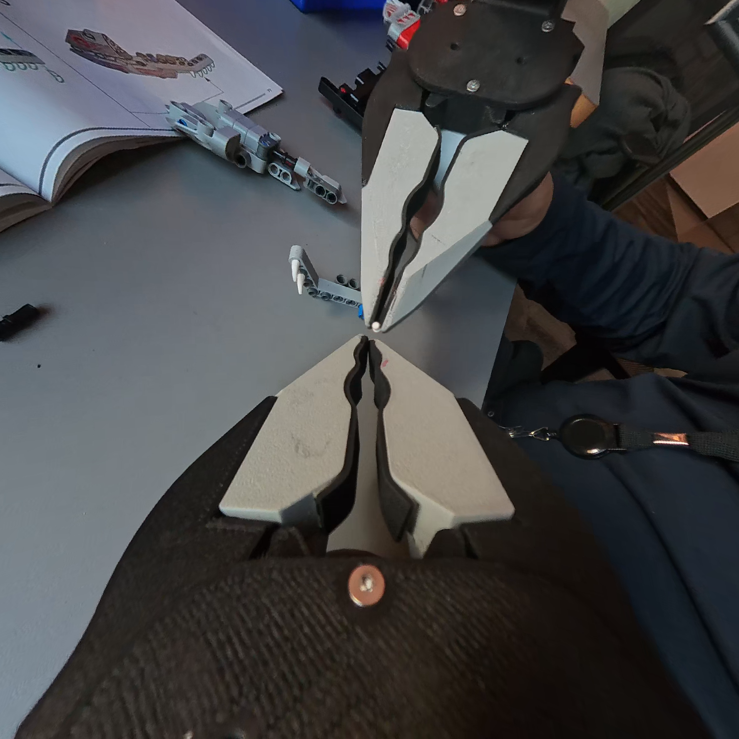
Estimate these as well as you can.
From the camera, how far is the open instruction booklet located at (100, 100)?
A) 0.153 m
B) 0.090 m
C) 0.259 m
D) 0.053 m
A
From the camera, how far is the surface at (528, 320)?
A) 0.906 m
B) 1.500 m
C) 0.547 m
B
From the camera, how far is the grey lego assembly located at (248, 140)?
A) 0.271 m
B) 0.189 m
B
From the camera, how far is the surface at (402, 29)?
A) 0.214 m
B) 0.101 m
A
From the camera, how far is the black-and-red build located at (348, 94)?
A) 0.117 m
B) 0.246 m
B
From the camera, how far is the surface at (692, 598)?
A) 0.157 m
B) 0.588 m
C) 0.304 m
A
